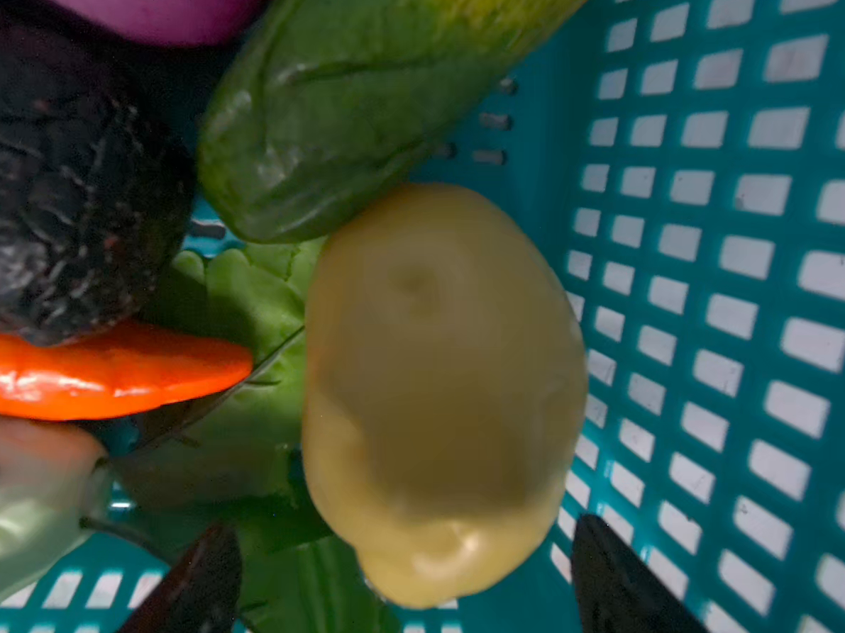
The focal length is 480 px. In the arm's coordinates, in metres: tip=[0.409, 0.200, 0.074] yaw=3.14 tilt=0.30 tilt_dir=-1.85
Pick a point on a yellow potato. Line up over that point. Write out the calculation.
Yellow potato: pixel (441, 391)
Where the gripper would land: (393, 544)
Error right in the picture ~ 0.009 m
Error up in the picture ~ 0.029 m
Picture right, in the arm's axes = (cos(yaw), sin(yaw)) = (cos(3.14), sin(3.14)) = (-1.000, 0.002)
Picture up, in the arm's axes = (-sin(yaw), cos(yaw)) = (-0.002, -1.000)
Move = error right * picture right + error up * picture up = 0.009 * (-1.000, 0.002) + 0.029 * (-0.002, -1.000) = (-0.009, -0.029) m
Goal = tip + move = (0.409, 0.200) + (-0.009, -0.029) = (0.400, 0.171) m
Length of the move = sqrt((-0.009)**2 + (-0.029)**2) = 0.030 m
Already lined up (within 0.02 m)? 0.030 >= 0.02, so no
